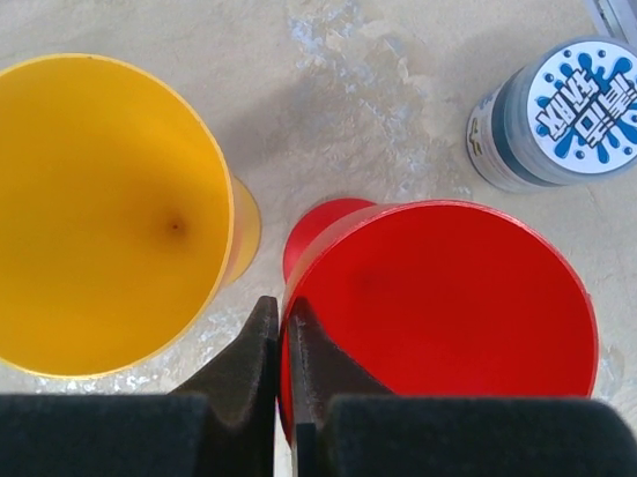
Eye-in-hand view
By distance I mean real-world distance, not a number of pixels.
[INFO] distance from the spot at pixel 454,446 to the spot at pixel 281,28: 29 cm
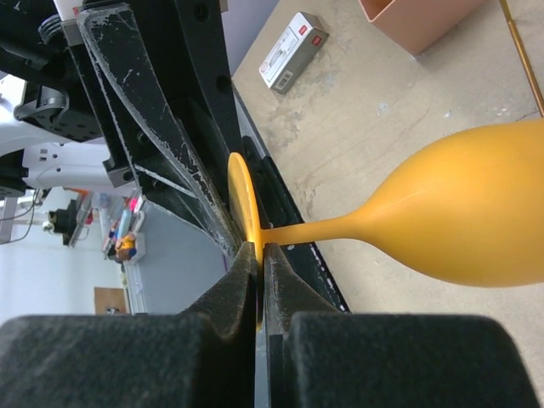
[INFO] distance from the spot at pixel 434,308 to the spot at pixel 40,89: 41 cm
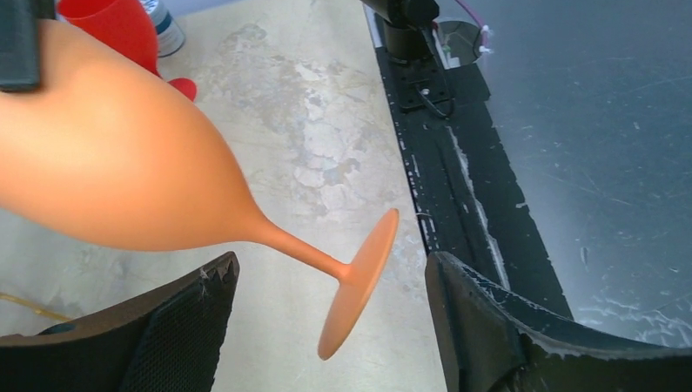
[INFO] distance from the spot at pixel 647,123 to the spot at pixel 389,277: 33 cm
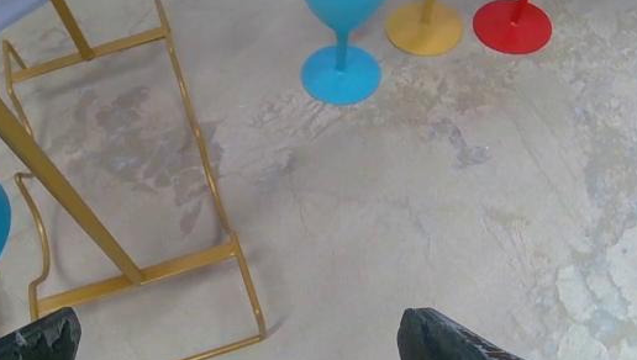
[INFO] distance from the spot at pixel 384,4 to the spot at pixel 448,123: 16 cm
